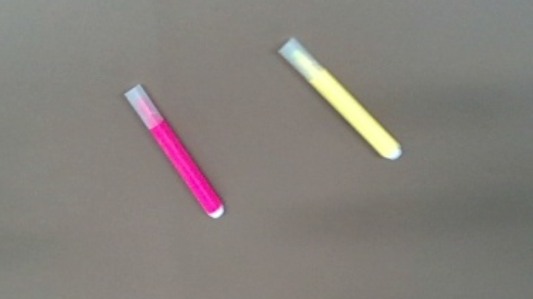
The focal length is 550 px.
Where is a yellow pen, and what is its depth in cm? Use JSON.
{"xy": [295, 51], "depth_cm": 43.0}
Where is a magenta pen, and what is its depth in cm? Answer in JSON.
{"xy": [166, 136], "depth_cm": 46.1}
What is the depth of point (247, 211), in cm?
48.8
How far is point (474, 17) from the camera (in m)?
0.42
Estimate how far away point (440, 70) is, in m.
0.43
